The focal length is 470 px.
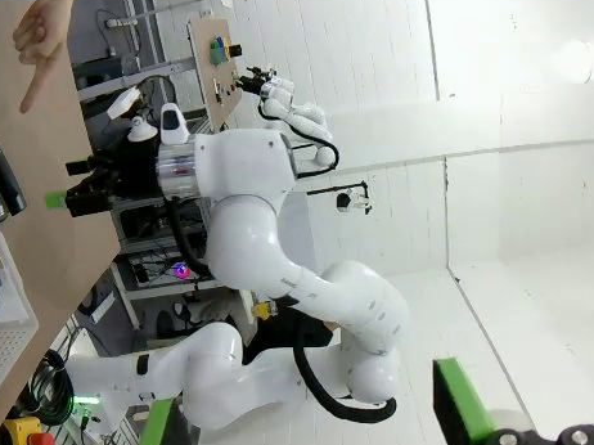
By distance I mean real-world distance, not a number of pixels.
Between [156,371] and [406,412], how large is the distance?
7.544 ft

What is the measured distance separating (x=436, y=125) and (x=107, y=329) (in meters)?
2.871

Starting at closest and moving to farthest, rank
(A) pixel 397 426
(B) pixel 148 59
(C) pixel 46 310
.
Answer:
(C) pixel 46 310 < (A) pixel 397 426 < (B) pixel 148 59

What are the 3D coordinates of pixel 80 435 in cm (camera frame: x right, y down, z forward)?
(-44.9, 43.4, 82.1)

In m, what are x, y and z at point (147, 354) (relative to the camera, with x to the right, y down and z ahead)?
(-0.308, 0.268, 0.898)

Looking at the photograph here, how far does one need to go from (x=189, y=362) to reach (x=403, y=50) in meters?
3.205

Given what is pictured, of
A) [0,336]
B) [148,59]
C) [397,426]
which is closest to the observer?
[0,336]

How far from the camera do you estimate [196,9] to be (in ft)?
11.000

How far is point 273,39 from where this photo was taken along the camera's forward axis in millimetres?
3472

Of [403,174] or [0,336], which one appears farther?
[403,174]

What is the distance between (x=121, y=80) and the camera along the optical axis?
2217 millimetres

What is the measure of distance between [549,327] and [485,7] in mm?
2507

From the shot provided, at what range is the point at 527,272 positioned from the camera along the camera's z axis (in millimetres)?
3753

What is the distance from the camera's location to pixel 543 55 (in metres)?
3.324

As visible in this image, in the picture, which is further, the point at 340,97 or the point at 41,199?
the point at 340,97

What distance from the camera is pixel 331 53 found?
3.486m

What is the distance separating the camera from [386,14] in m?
3.333

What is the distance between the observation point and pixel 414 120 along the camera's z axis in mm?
3639

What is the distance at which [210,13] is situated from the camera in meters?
3.371

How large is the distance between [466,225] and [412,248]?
527 millimetres

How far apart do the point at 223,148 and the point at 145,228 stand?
7.389 ft

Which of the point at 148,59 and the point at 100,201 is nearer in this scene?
the point at 100,201

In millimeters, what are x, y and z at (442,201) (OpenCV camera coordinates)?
(1253, -194, 3879)
